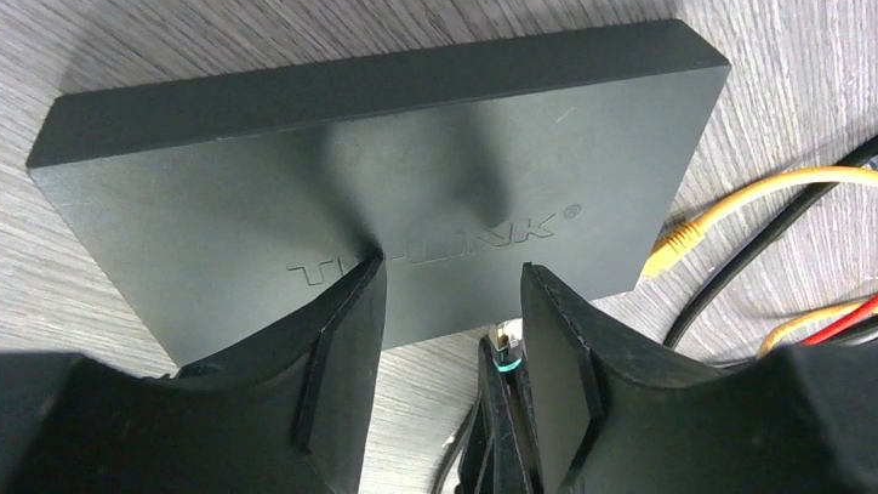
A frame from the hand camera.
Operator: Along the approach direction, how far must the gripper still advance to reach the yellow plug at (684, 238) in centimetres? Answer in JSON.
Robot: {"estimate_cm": 4.5}
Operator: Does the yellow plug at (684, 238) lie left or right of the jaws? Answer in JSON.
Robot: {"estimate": "right"}
